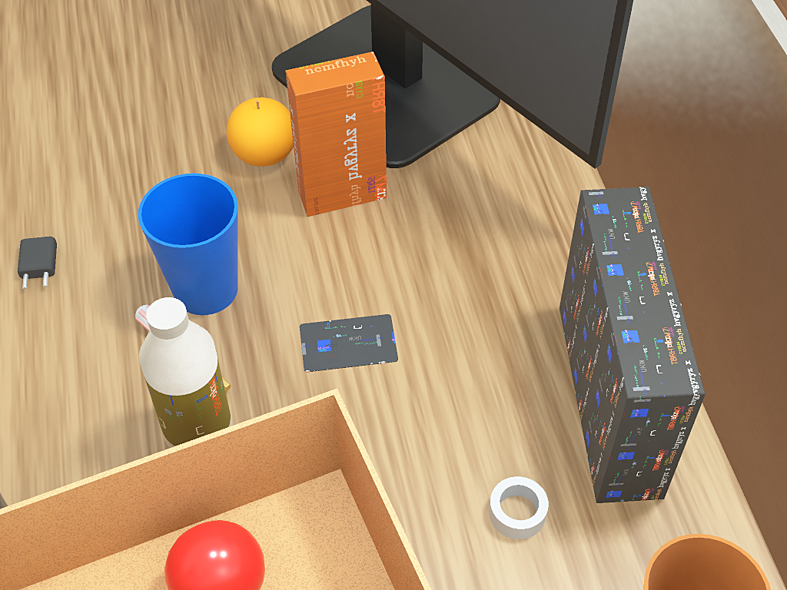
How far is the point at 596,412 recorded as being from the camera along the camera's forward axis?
36.59 inches

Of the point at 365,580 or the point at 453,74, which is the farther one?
the point at 453,74

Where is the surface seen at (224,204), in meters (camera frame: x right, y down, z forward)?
(-0.153, -0.082, 1.032)

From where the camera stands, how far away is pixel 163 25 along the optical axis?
4.341 ft

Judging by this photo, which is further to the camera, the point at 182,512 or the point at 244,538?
the point at 182,512

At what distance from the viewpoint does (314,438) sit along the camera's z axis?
911mm

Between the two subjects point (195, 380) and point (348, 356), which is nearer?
point (195, 380)

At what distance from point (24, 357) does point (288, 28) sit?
1.663ft

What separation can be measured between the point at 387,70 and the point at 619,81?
37.1cm

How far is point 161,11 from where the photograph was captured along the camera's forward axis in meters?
1.34

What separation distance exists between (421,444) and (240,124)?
38.1 centimetres

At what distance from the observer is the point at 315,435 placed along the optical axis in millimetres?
908

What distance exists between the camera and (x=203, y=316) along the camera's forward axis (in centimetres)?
106.9

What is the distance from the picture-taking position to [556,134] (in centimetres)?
105.4

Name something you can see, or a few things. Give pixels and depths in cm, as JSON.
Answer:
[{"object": "card", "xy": [348, 343], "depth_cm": 104.8}]

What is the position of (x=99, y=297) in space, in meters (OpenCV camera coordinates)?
(-0.279, 0.003, 1.083)

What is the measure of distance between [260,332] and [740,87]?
53.4cm

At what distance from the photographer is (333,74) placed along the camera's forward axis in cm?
102.8
